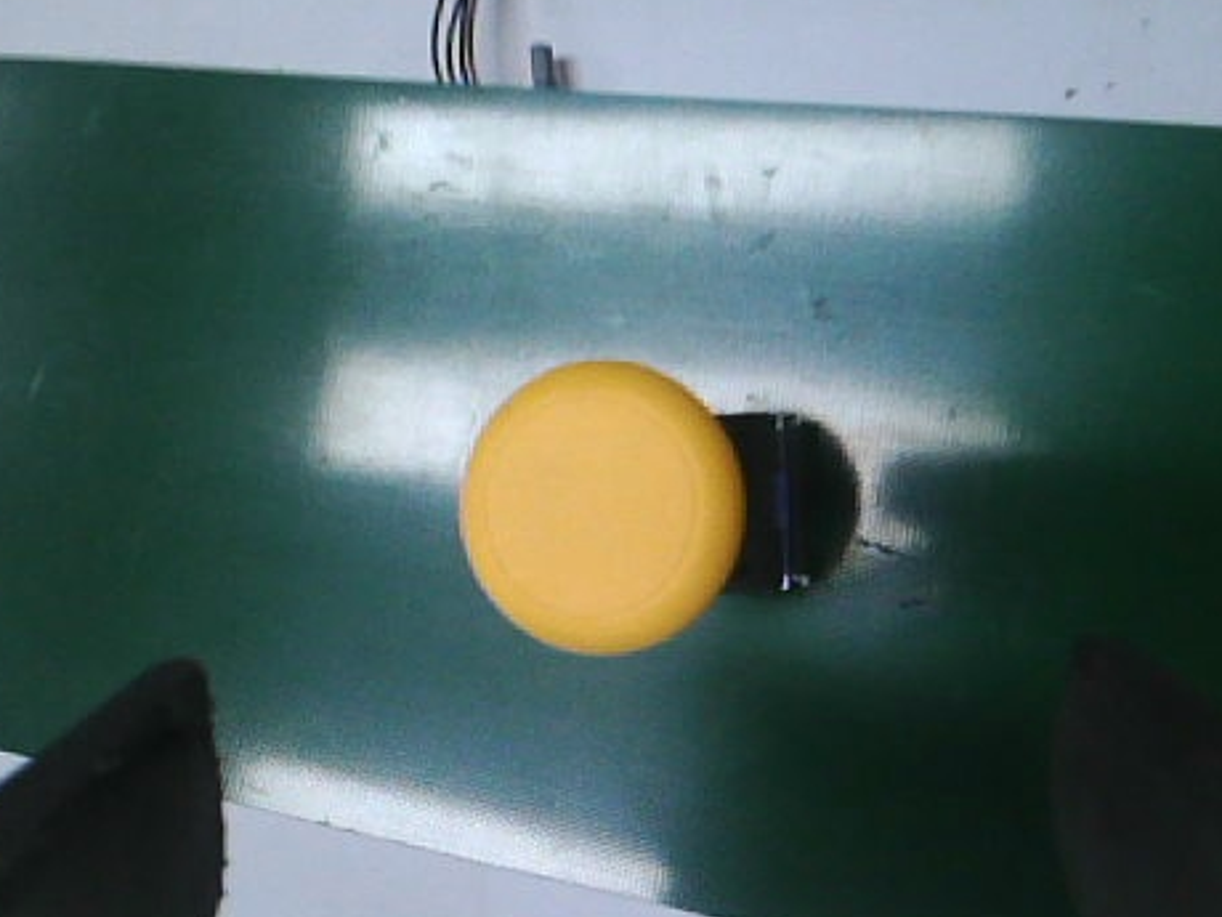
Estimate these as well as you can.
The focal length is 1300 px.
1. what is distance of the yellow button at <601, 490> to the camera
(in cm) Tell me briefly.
The range from the camera to the yellow button at <601, 490> is 13.6 centimetres.
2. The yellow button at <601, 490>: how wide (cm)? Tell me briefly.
The true width of the yellow button at <601, 490> is 3.0 centimetres.
